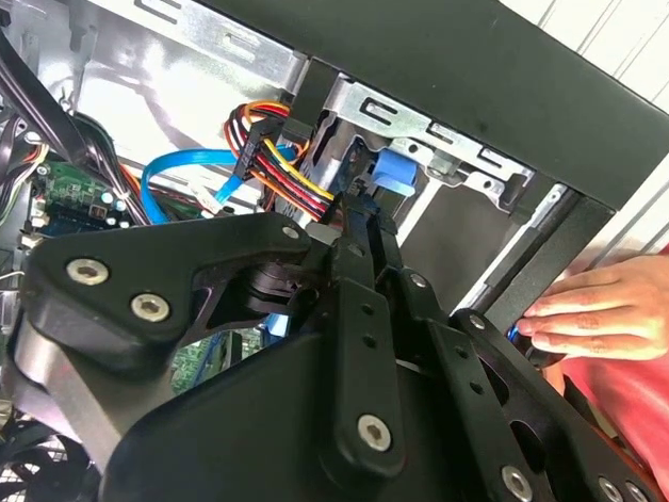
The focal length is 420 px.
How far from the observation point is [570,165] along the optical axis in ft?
0.487

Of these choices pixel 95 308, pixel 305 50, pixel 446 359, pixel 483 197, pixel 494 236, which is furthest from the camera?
pixel 483 197

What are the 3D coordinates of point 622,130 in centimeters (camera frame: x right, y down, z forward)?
(9.9, -4.1, 14.4)

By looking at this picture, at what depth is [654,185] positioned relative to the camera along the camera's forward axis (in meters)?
0.375

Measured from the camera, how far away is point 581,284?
0.394 metres

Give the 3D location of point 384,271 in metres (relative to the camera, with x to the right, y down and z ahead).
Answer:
(0.015, 0.006, 0.131)

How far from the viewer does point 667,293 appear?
1.241 feet

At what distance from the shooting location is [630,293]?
14.53 inches

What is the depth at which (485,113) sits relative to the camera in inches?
5.30

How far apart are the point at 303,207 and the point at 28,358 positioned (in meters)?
0.110

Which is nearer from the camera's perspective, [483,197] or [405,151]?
[405,151]

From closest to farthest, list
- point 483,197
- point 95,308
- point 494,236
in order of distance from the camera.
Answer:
1. point 95,308
2. point 494,236
3. point 483,197

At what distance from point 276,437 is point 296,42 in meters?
0.102

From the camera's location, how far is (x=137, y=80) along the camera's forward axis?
274 millimetres

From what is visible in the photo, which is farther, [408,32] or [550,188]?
[550,188]

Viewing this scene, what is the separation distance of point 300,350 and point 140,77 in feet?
0.857

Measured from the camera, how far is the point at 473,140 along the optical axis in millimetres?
144

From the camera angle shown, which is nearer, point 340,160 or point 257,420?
point 257,420

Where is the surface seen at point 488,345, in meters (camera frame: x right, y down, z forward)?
(0.040, 0.025, 0.111)

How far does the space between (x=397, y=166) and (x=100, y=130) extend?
0.558 feet

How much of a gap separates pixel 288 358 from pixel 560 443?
0.060 metres

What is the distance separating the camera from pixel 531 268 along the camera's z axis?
0.174 m

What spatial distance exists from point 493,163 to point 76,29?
0.206m
